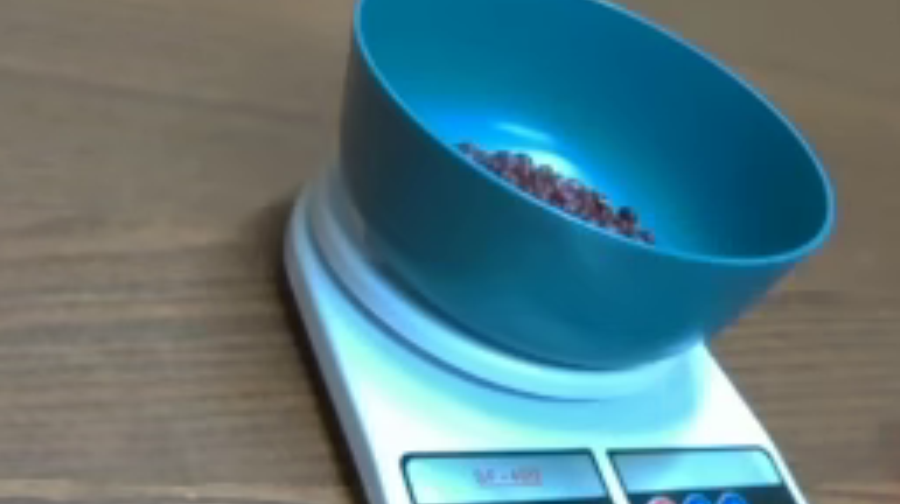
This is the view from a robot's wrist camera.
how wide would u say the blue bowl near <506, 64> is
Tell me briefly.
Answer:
0.136m or so.
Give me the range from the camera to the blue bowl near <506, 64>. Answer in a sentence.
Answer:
The depth is 0.441m.
